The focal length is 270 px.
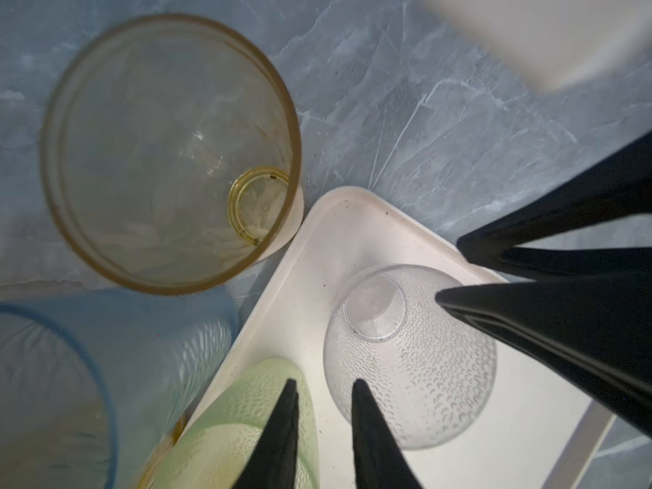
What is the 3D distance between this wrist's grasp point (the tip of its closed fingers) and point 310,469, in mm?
55

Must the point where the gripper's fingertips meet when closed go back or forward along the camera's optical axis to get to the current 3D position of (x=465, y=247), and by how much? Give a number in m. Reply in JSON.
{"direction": "forward", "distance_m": 0.023}

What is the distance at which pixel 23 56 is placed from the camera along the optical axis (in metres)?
0.231

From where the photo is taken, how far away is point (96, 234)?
0.301 ft

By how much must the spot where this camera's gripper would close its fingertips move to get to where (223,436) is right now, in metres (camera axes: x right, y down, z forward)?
(-0.045, 0.032, 0.031)

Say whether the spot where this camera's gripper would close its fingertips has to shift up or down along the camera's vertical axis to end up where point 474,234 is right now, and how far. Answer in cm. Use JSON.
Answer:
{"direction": "up", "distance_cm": 5.3}

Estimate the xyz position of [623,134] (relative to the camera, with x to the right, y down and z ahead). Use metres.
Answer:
(0.239, -0.083, 0.218)

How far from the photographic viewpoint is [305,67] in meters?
0.224

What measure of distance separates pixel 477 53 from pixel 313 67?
0.133 m

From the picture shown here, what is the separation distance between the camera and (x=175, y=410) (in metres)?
0.127

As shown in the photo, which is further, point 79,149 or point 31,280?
point 31,280

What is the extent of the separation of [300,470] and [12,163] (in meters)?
0.320

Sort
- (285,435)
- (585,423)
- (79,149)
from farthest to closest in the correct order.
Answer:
(585,423), (79,149), (285,435)

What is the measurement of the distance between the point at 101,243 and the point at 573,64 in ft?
1.086

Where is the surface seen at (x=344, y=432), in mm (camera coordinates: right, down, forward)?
(15, 141, 222)

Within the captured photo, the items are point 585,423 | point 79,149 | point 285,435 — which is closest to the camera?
point 285,435

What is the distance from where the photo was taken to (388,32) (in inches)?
8.75

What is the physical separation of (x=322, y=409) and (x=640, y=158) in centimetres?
22.7

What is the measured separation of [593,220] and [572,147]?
20.0cm

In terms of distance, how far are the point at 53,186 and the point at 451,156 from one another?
237mm

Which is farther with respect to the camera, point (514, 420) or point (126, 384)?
point (514, 420)

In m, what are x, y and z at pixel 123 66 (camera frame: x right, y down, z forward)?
(-0.069, -0.057, 0.093)

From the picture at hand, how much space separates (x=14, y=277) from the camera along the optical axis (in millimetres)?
231

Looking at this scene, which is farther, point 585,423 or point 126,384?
point 585,423

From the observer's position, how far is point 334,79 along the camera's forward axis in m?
0.224

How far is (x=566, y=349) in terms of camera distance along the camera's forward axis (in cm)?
6.1

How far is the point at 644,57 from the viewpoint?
0.217 metres
